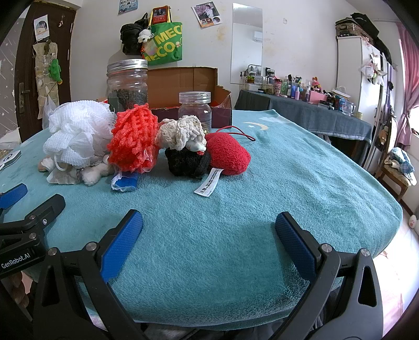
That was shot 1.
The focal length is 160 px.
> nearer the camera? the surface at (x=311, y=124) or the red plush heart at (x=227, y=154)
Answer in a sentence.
The red plush heart at (x=227, y=154) sits closer.
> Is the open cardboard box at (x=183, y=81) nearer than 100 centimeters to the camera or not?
yep
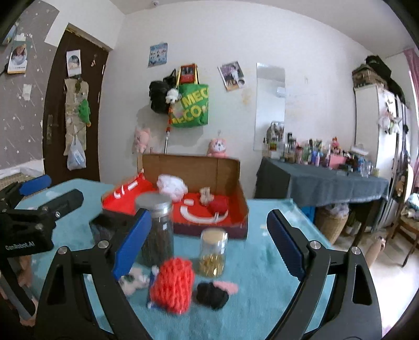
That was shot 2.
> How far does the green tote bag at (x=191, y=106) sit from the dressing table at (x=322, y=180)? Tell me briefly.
Estimated: 111.5 centimeters.
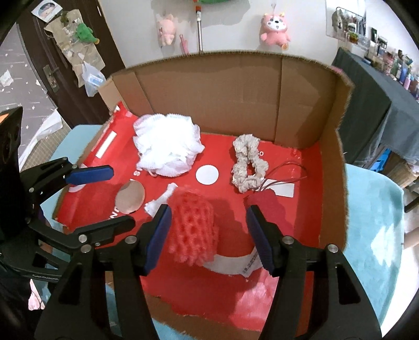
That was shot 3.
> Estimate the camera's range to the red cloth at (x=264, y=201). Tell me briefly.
16.2 centimeters or so.
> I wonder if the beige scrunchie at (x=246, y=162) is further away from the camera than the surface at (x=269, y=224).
yep
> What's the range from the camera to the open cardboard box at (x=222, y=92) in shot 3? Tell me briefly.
Around 19.4 centimeters.
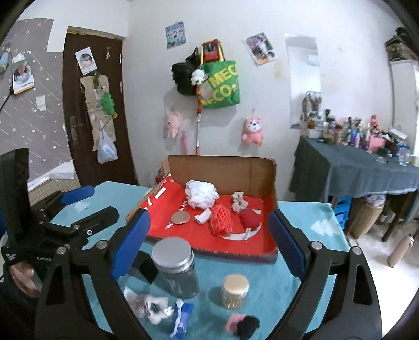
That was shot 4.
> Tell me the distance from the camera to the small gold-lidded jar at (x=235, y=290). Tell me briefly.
17.4 centimeters from the camera.
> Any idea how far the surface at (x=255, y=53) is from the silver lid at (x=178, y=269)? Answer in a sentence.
I get 149.2 centimeters.
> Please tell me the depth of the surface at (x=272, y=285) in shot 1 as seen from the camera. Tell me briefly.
6.7 centimeters from the camera.
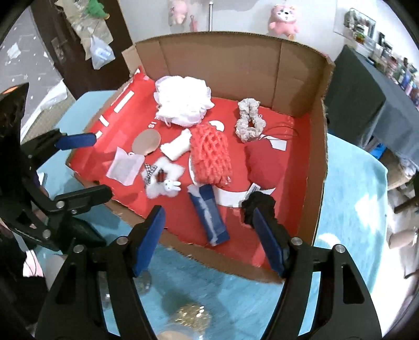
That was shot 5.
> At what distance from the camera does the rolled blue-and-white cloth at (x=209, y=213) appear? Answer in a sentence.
It's roughly 18.2 centimeters from the lens.
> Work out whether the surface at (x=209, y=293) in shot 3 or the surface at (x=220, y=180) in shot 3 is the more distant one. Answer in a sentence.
The surface at (x=220, y=180) in shot 3 is deeper.
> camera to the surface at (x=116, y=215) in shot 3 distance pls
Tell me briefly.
Somewhere near 21.4 centimeters.
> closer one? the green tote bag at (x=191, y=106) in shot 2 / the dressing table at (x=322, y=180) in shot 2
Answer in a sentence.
The dressing table is in front.
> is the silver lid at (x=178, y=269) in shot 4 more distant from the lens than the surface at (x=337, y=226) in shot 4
nope
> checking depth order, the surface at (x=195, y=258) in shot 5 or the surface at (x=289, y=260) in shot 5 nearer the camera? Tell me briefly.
Going with the surface at (x=289, y=260) in shot 5.
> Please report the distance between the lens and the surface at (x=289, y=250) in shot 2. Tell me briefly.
About 7.1 centimeters.
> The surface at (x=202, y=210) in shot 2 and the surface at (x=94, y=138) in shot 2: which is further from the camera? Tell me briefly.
The surface at (x=94, y=138) in shot 2, I'd say.
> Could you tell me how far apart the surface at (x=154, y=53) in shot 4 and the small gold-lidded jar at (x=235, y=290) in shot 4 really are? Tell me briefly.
Straight line: 187.7 centimeters.
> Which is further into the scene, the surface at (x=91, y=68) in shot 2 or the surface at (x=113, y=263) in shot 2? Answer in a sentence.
The surface at (x=91, y=68) in shot 2, it's more distant.
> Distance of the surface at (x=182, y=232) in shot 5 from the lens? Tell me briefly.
Roughly 18.6 centimeters from the viewpoint.
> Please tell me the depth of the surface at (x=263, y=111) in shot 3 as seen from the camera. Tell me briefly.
About 19.7 centimeters.
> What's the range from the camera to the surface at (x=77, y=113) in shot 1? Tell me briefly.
12.3 centimeters.
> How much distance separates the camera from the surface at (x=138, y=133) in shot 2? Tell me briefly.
Roughly 149.3 centimeters from the viewpoint.
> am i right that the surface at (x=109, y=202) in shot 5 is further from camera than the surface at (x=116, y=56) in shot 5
nope
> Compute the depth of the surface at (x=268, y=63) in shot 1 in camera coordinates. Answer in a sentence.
It's 124.8 centimeters away.
